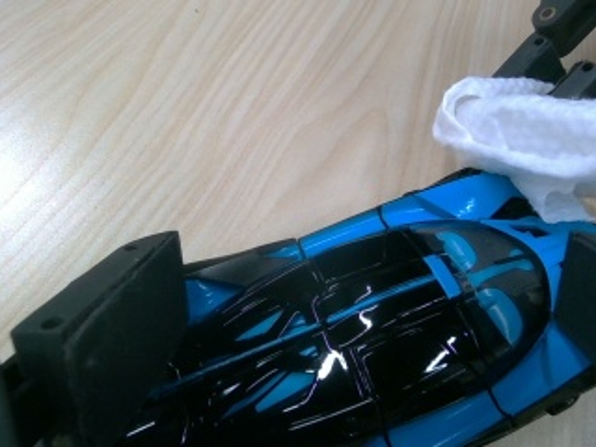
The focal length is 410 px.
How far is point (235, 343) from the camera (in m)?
0.09
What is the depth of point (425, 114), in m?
0.18
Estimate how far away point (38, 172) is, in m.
0.15
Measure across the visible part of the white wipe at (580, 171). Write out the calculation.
Actual size ~ 3.2 cm
Edge pixels: (580, 101), (580, 218)
Size in pixels = 218 - 101 = 117 px
